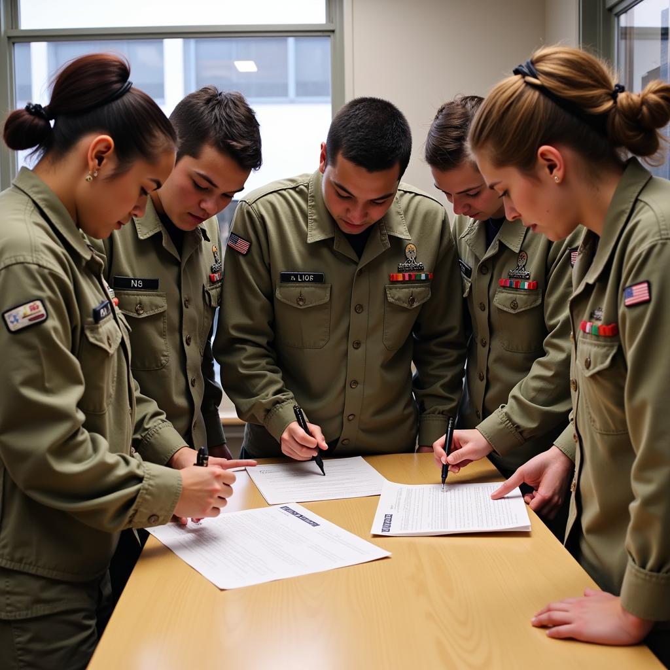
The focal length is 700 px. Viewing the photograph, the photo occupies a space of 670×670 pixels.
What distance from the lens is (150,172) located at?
1.24 metres

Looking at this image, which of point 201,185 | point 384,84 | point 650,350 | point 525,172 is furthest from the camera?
point 384,84

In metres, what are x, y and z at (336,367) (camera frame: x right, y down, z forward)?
(0.00, 0.09, 1.85)

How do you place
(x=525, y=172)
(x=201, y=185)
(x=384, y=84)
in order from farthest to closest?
(x=384, y=84)
(x=201, y=185)
(x=525, y=172)

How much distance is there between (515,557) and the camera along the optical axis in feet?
4.07

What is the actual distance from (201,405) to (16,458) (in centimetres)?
88

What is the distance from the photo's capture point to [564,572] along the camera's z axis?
1176mm

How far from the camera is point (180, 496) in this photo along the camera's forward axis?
1.20 m

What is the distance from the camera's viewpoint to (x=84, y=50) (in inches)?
138

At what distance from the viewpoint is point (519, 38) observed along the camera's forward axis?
3328mm

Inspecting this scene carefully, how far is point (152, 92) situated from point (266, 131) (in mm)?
597

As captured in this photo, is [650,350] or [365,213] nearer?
[650,350]

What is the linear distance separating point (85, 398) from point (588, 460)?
85 centimetres

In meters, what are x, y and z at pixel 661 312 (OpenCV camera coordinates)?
(0.42, -0.03, 0.90)

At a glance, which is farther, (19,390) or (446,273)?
(446,273)

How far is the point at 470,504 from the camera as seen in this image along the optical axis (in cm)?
147

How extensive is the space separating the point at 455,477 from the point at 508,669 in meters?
0.74

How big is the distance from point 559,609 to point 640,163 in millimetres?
676

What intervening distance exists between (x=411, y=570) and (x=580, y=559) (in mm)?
325

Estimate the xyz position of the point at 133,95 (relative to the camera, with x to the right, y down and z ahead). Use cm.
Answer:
(-35, -42, 121)

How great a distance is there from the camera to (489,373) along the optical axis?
72.5 inches

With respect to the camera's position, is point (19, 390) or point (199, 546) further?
point (199, 546)

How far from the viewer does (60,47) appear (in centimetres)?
349
